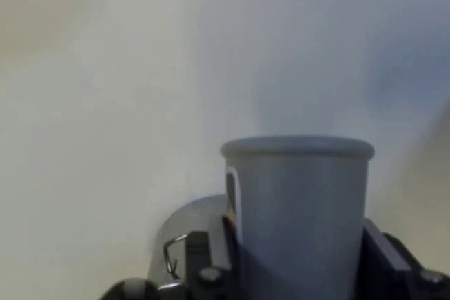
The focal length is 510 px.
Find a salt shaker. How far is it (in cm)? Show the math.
Location: (300, 194)
Edges: (237, 236), (359, 252)
Span in pixels = √((359 − 237)² + (252 − 236)²) = 123 px
Actual span ≈ 3.7 cm
Distance from the camera = focal length × actual span ÷ span in pixels = 510 × 3.7 ÷ 123 = 15.3 cm
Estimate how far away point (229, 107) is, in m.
0.240
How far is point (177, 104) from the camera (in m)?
0.242
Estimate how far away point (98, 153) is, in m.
0.264
